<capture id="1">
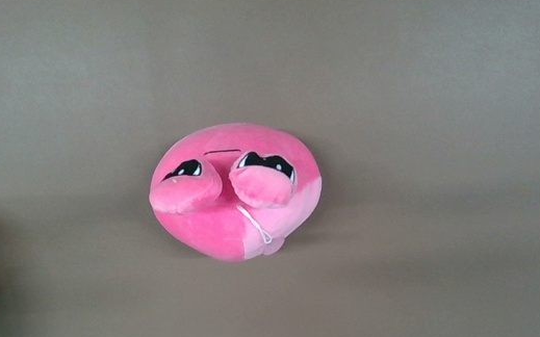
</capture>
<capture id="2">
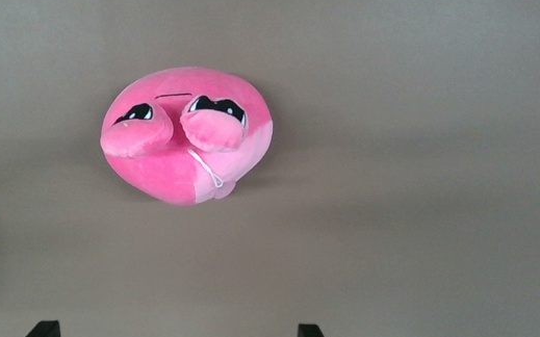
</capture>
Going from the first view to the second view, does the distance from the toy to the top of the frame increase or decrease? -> decrease
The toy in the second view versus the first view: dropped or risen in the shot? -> risen
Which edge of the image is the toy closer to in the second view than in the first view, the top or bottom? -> top
